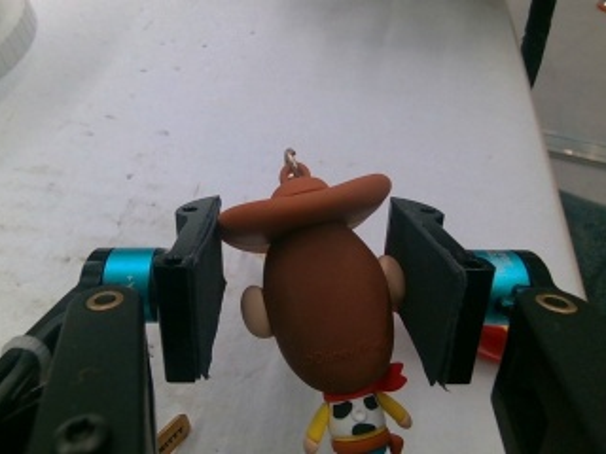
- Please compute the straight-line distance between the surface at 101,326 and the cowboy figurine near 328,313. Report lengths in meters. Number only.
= 0.044
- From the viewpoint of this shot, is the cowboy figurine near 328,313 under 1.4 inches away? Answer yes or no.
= No.
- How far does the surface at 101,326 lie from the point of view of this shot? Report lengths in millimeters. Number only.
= 63
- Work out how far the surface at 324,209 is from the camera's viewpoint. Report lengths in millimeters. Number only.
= 92
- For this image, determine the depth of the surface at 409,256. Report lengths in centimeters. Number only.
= 9.8
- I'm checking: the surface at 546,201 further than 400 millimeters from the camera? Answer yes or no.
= No.
